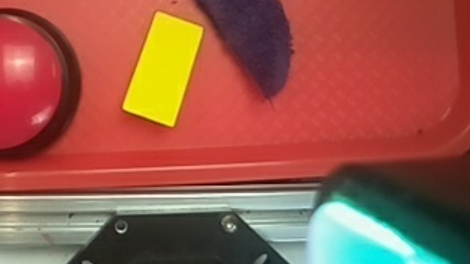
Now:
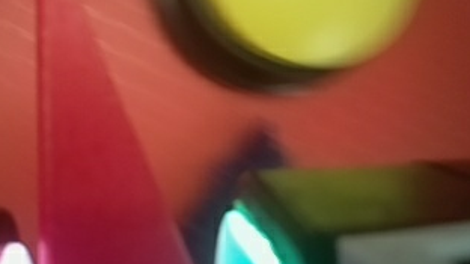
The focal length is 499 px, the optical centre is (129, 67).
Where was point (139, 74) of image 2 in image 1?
out of view
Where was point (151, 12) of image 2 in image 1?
out of view
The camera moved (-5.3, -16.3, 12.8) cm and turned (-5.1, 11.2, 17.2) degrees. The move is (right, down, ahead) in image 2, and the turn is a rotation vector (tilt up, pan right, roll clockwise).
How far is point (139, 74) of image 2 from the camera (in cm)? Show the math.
Match in image 1: out of view, so can't triangulate
Depth by eye ≈ 16.3 cm
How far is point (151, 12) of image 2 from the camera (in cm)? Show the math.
Match in image 1: out of view, so can't triangulate
Depth by eye ≈ 16.4 cm
